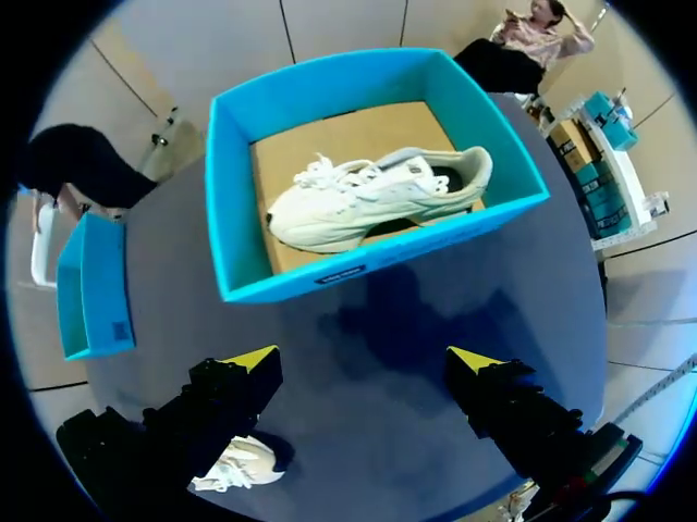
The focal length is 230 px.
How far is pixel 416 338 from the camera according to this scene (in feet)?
1.027

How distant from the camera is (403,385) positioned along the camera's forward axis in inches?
11.93

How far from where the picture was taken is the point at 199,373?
6.3cm

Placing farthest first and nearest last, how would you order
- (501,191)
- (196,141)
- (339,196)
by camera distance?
(196,141)
(501,191)
(339,196)

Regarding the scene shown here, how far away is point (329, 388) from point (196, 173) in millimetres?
471

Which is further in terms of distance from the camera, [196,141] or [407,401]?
[196,141]

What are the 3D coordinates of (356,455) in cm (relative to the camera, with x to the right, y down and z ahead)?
(-1.2, 30.9, 28.4)

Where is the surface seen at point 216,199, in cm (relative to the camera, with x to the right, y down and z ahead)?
(-15.4, -7.1, 19.6)

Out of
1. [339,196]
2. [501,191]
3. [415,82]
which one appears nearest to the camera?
[339,196]

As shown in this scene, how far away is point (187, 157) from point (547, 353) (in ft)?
6.962

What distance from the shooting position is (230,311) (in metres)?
0.312

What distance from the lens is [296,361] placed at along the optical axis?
1.002 ft

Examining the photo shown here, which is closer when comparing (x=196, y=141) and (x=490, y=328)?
(x=490, y=328)

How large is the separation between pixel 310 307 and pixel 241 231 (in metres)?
0.142

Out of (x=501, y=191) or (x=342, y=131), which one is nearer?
(x=501, y=191)

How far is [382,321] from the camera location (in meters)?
0.316

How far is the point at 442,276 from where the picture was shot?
0.325 metres

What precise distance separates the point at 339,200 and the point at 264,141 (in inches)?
9.49

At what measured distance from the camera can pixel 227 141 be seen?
0.798ft

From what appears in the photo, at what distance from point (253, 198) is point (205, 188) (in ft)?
0.447

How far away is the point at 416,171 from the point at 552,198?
37.0 cm

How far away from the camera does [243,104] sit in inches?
9.81

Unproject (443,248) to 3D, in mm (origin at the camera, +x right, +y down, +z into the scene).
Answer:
(120, -29, 331)
